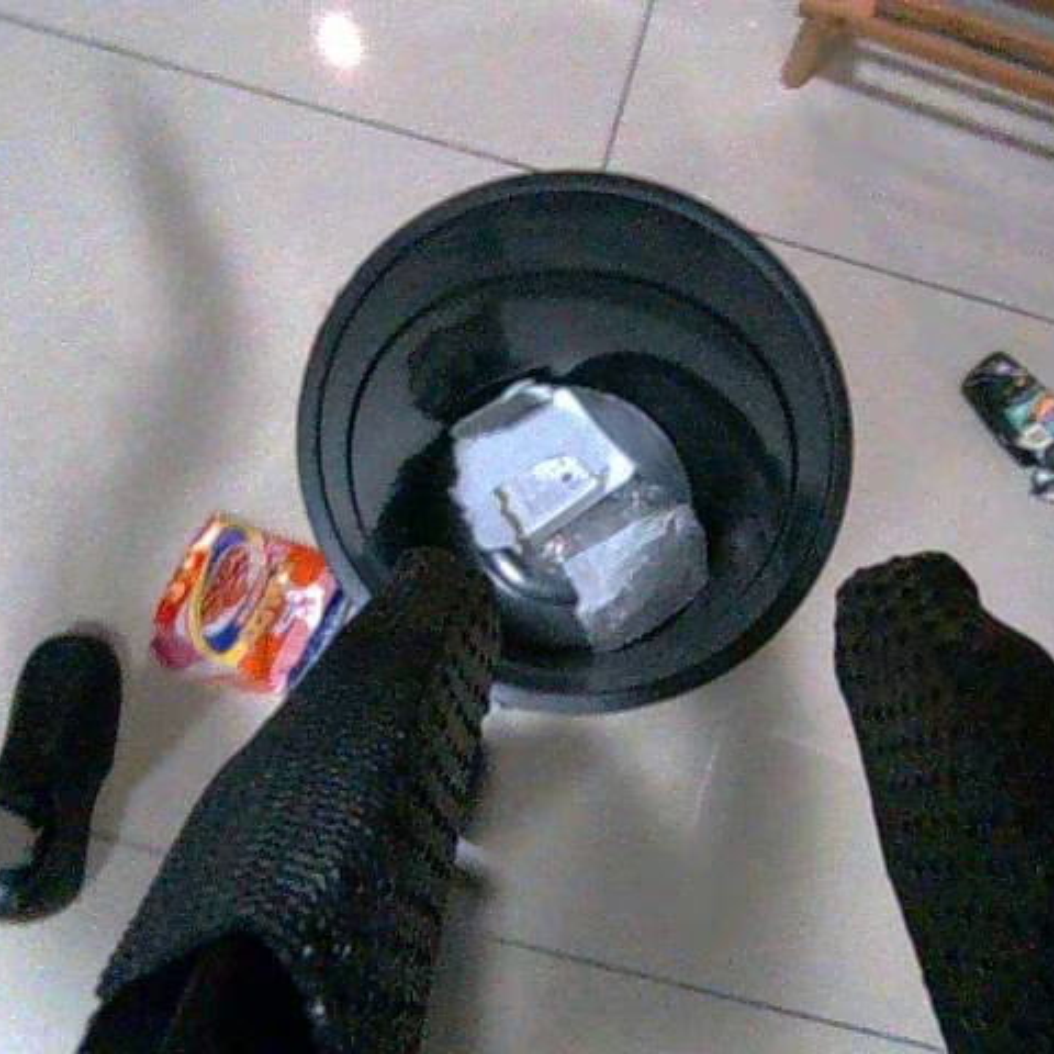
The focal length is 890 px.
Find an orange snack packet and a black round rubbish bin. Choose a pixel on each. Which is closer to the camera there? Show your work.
Orange snack packet: pixel (238, 602), depth ≈ 59.4 cm
Black round rubbish bin: pixel (565, 288), depth ≈ 49.4 cm
Comparison: 49.4 < 59.4
Closer to the camera: black round rubbish bin
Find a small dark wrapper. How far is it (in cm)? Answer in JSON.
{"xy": [1035, 427], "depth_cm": 65.9}
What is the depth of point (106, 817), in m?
0.586
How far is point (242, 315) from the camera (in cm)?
63.6
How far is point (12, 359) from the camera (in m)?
0.622
